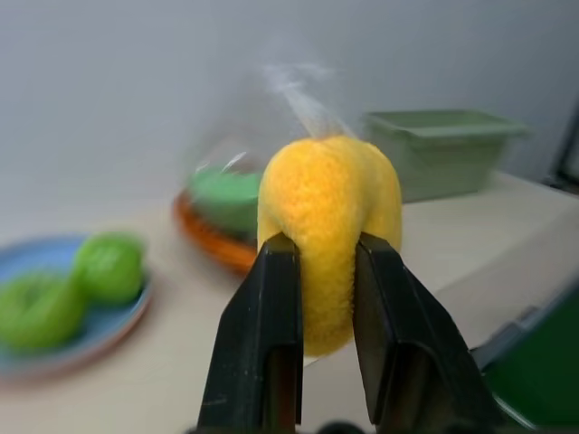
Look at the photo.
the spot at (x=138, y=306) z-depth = 34 cm
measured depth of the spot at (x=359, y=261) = 8 cm
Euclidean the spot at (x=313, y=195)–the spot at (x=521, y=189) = 83 cm
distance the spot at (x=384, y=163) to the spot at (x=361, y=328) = 6 cm
